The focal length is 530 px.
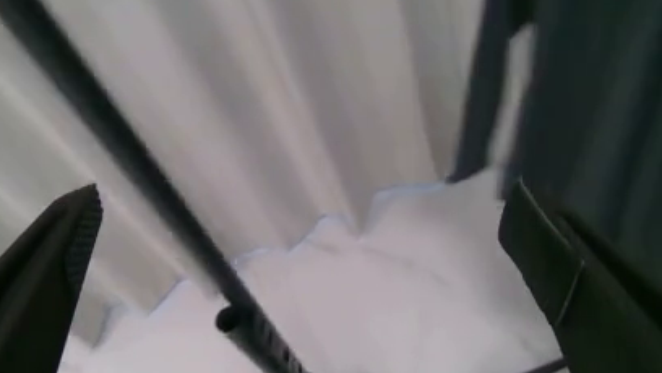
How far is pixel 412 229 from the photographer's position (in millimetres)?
1323

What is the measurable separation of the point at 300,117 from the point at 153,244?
43.5 cm

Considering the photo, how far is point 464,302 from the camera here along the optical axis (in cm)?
117.7

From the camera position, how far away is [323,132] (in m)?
1.141

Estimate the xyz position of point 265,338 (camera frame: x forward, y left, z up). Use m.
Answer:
(0.485, 0.062, -0.142)

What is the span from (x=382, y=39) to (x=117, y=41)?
1.615 ft

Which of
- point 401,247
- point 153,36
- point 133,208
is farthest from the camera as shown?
point 401,247

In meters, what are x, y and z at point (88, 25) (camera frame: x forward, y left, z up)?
(0.841, 0.401, 0.269)

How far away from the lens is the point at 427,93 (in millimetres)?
1175

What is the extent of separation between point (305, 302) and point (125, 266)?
0.447m

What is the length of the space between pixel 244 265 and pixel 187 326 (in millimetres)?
215

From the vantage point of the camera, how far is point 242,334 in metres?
0.451

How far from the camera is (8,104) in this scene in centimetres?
86.5

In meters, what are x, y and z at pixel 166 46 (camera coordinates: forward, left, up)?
(0.906, 0.288, 0.246)

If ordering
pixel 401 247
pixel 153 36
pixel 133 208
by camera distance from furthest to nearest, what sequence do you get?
1. pixel 401 247
2. pixel 133 208
3. pixel 153 36

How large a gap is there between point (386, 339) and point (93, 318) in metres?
0.762

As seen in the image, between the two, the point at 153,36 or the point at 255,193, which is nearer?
the point at 153,36

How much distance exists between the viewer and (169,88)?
967 mm

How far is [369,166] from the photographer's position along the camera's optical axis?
1313mm

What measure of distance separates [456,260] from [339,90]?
0.471 metres

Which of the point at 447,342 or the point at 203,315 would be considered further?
the point at 203,315

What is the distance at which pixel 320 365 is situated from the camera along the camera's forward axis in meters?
1.158

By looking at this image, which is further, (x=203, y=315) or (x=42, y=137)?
(x=203, y=315)
